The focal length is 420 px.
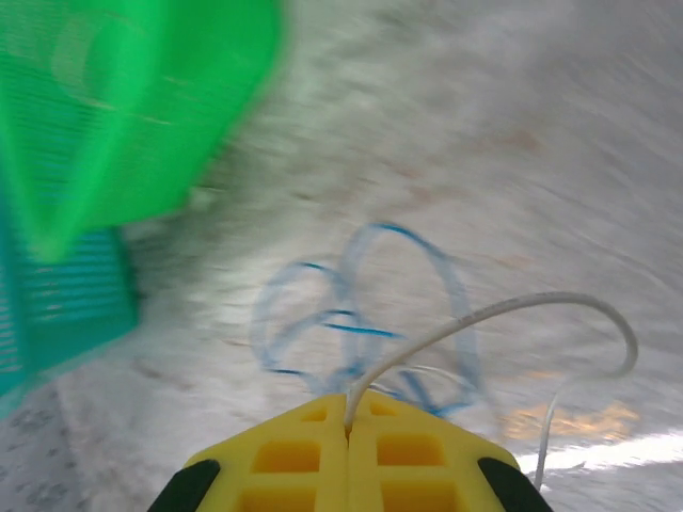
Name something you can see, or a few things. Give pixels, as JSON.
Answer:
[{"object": "pale cream cable", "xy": [499, 308]}]

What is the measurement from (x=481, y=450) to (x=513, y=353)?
11.8 cm

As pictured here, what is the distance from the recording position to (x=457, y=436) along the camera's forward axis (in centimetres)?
7.0

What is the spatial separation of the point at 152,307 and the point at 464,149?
1.088ft

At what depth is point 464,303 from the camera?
0.605 feet

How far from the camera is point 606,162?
0.144 m

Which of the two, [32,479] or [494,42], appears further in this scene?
[32,479]

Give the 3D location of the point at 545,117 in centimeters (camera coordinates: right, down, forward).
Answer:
(7.6, -5.2, 15.5)

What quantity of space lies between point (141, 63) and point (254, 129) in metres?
0.108

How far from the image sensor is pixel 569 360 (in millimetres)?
158

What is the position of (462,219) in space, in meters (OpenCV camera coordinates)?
(0.052, -0.016, 0.181)

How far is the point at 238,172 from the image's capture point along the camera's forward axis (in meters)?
0.284

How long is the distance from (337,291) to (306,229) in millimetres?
42

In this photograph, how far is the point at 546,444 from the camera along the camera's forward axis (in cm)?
16.6

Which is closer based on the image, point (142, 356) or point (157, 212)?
point (157, 212)

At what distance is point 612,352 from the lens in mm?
149

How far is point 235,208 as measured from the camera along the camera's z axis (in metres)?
0.291

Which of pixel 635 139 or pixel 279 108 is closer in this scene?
pixel 635 139
